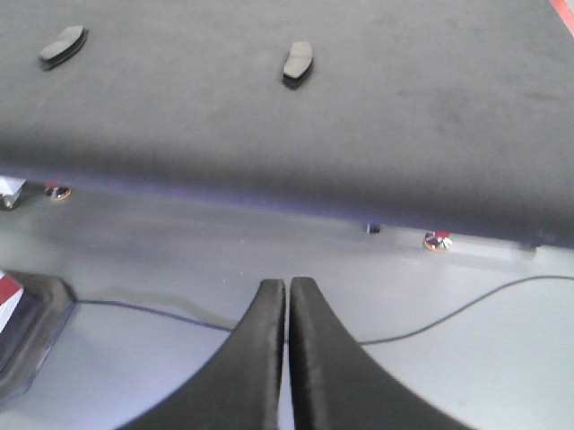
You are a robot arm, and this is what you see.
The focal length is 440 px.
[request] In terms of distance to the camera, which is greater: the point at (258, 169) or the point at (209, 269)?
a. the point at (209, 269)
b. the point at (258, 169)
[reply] a
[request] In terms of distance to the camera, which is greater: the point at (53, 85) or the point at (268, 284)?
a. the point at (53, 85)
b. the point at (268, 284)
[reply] a
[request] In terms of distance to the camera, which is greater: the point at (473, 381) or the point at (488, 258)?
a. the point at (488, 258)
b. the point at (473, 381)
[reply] a
